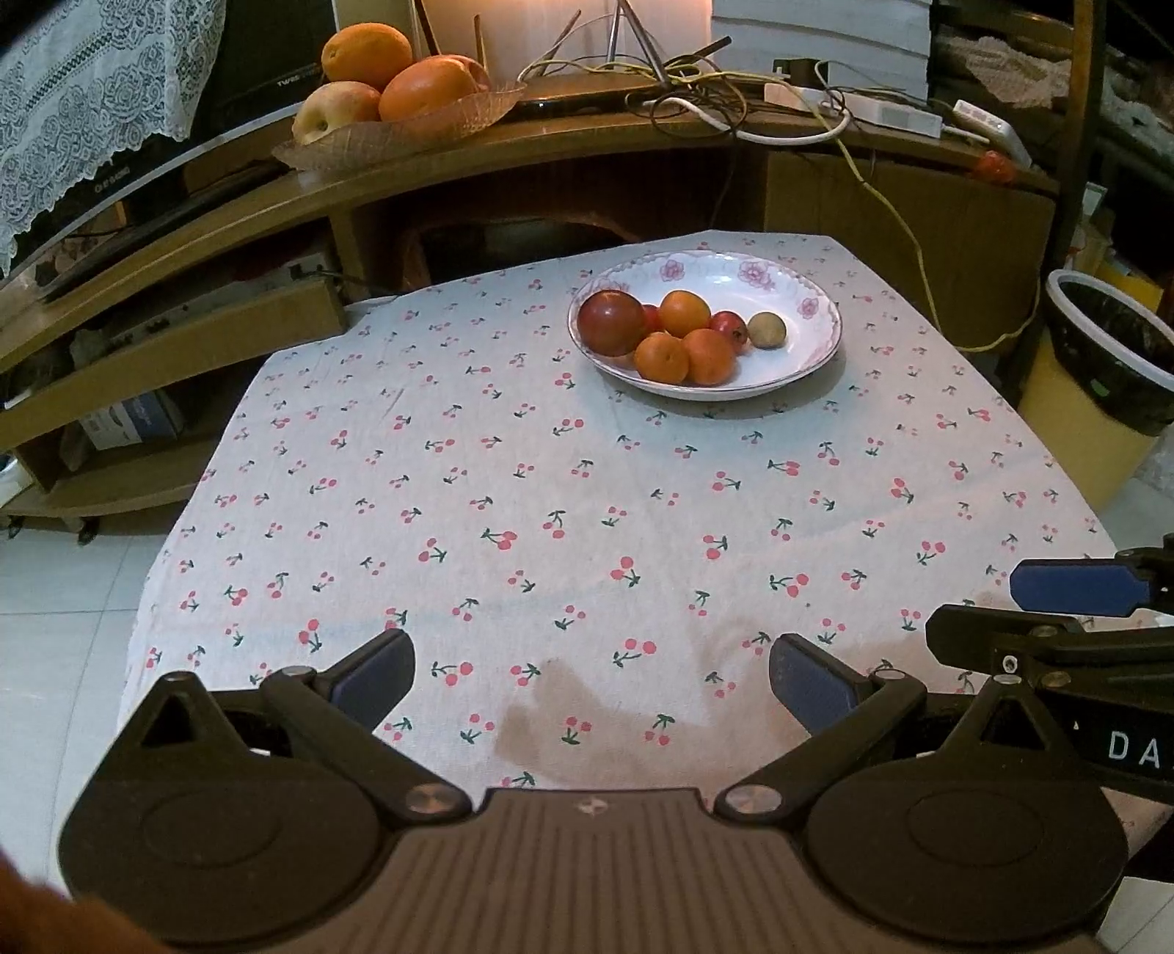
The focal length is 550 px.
(1) 0.08 meters: is the dark red apple @ (611, 323) wider than that? (yes/no)
Solution: no
(2) Measure the cherry-print tablecloth @ (558, 514) to the white floral plate @ (800, 346), straight line. Answer in m.
Solution: 0.203
(3) Q: distance between the small tan fruit @ (767, 331) and the leaf-shaped tray @ (400, 133)? Answer in m.
Solution: 0.327
